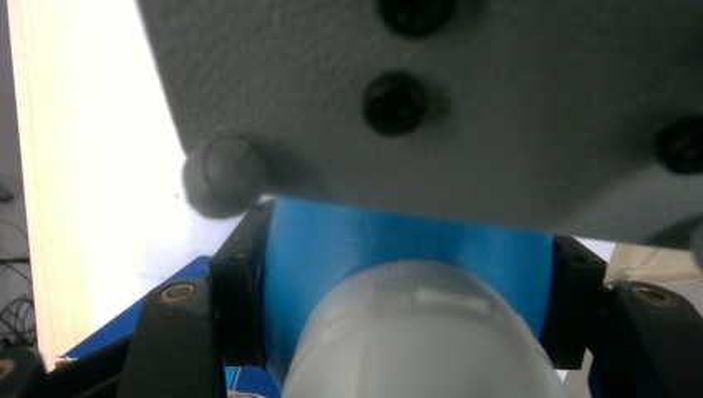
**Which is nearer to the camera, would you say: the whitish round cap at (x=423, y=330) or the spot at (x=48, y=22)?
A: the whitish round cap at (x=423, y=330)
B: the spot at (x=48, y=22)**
A: the whitish round cap at (x=423, y=330)

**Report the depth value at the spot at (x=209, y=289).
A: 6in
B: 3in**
B: 3in

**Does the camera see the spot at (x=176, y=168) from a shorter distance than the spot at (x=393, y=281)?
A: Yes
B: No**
B: No

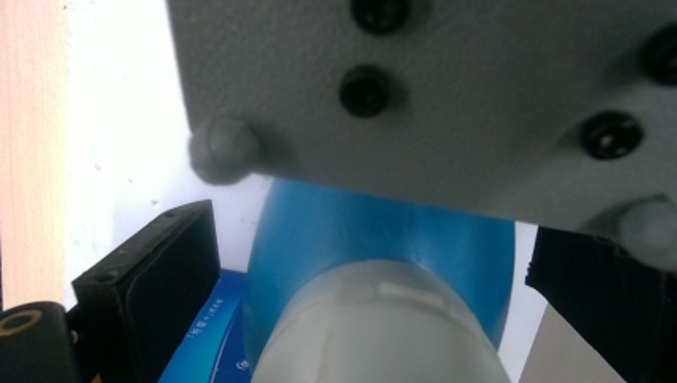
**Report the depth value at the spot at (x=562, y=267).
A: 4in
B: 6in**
A: 4in

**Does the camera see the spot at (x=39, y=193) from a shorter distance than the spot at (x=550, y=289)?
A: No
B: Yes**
A: No

